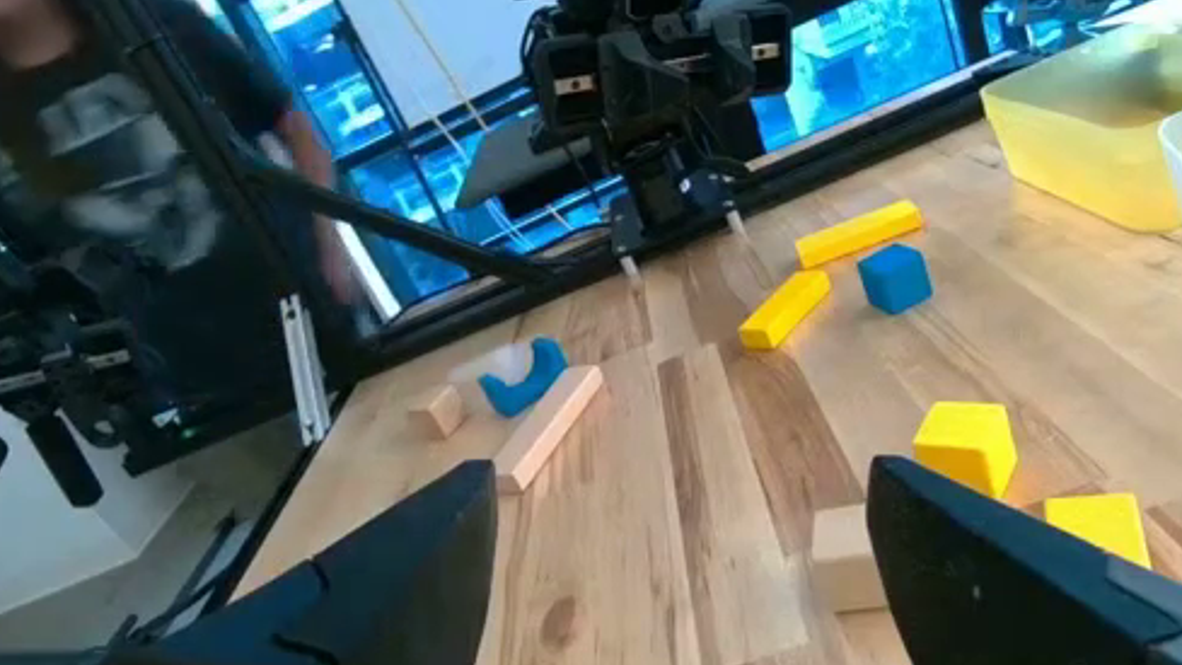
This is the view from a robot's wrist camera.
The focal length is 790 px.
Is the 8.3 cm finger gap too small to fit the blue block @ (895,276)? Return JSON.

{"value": false}

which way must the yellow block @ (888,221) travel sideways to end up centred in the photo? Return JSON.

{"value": "left"}

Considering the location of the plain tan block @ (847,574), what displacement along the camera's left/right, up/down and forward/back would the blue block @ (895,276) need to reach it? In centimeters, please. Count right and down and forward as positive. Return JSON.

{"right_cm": -8.2, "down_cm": 13.0, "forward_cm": -18.0}

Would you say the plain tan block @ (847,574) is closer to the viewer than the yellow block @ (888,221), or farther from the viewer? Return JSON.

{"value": "closer"}

